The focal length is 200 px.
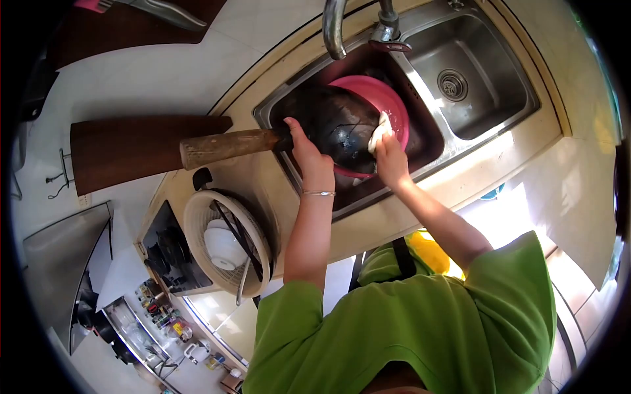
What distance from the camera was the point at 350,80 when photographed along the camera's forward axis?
50.0 centimetres

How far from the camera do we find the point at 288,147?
13.18 inches

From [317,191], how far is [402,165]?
160 mm

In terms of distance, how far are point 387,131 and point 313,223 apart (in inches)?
9.46

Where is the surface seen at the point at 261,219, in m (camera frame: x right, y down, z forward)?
(-0.162, 0.080, 0.536)

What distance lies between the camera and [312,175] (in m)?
0.330

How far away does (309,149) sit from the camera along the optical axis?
32.9 cm

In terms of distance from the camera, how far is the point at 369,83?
49.3cm

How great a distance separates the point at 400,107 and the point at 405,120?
40mm

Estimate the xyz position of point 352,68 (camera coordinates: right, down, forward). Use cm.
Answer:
(9.3, -35.8, 51.2)

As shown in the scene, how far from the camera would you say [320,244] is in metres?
0.336

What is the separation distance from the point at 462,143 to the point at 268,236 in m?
0.556

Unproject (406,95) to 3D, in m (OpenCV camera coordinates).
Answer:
(0.231, -0.258, 0.468)

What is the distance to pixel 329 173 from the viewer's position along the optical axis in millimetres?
345

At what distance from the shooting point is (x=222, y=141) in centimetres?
23.9

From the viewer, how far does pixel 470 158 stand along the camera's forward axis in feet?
1.163

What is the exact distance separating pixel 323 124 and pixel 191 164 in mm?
242
